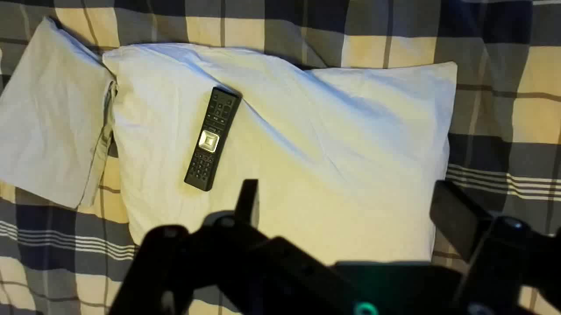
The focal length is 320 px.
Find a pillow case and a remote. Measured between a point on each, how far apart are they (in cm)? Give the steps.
Pillow case: at (47, 113), depth: about 71.9 cm
Remote: at (212, 140), depth: about 56.4 cm
Gap across the image: about 40.7 cm
Depth gap = 71.9 - 56.4 = 15.5 cm
Straight-line distance = sqrt(gap across the image^2 + depth gap^2) = sqrt(40.7^2 + 15.5^2) = 43.6 cm
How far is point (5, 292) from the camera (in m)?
0.859
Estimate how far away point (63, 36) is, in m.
0.666
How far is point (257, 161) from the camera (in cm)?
56.5
